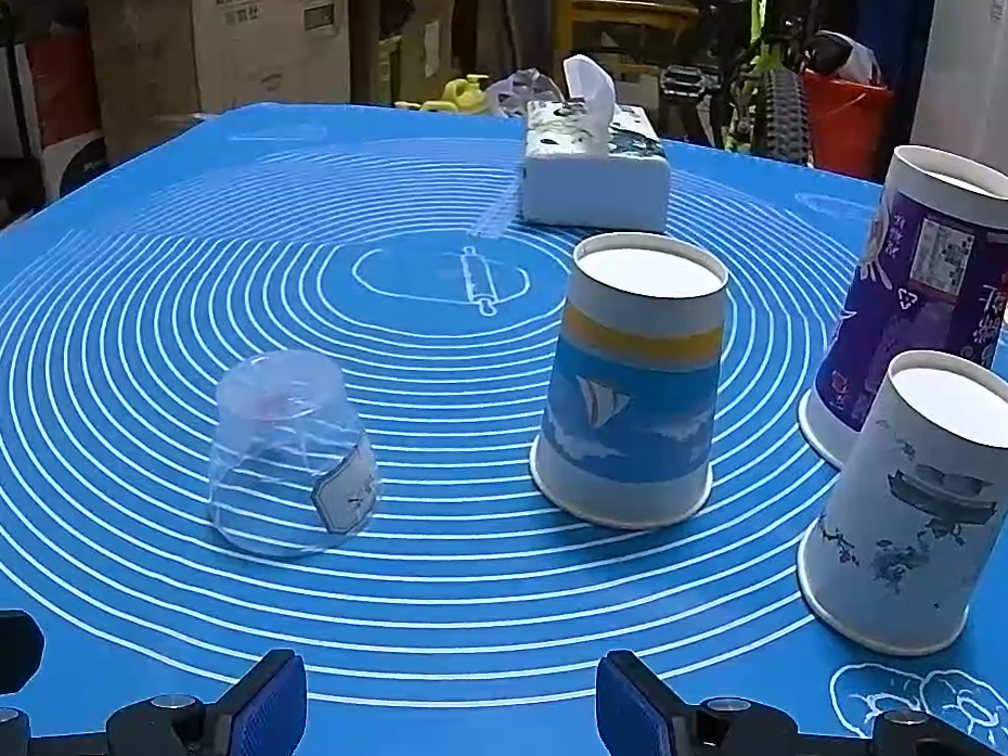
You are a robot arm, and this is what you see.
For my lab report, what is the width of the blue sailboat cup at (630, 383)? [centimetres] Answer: 5.7 centimetres
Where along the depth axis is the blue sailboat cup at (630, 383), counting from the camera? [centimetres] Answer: 25.4 centimetres
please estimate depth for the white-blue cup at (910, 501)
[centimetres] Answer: 21.0 centimetres
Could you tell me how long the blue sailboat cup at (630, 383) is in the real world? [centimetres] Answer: 10.3 centimetres
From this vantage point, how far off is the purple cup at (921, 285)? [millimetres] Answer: 256 millimetres
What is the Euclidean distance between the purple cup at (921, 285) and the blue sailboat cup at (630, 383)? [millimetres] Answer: 121 millimetres
